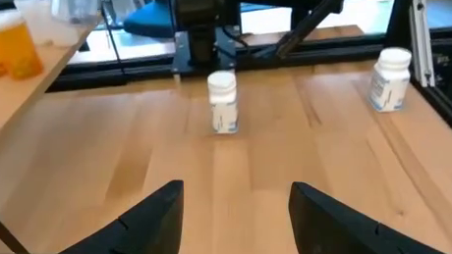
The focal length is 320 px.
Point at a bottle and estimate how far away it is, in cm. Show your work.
Pixel: (391, 74)
Edges: (383, 111), (397, 48)
Span in the image = sqrt((397 - 383)**2 + (111 - 48)**2) = 65 px
Real span ~ 9.2 cm
Distance from the camera = focal length * real span / span in the image = 320 * 9.2 / 65 = 45.3 cm
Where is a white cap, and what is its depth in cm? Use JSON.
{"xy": [5, 20], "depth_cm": 33.9}
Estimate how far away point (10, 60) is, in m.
0.36
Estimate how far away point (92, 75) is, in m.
0.65
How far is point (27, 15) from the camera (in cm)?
41.4
